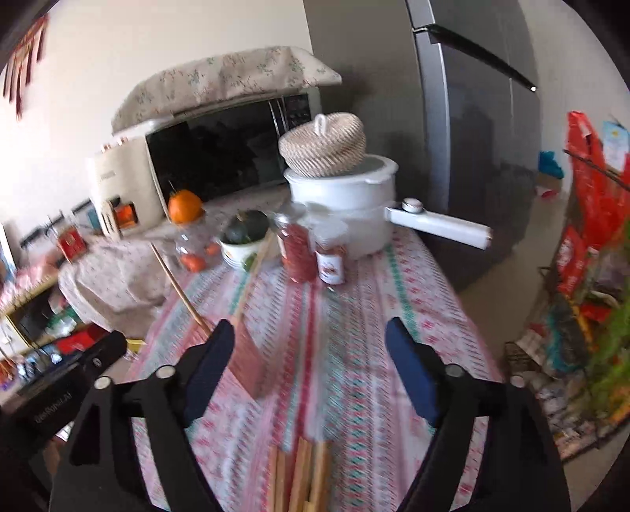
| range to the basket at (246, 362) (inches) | 10.9 |
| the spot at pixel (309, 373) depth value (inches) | 12.3 |
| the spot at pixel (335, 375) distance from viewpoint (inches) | 12.0 |
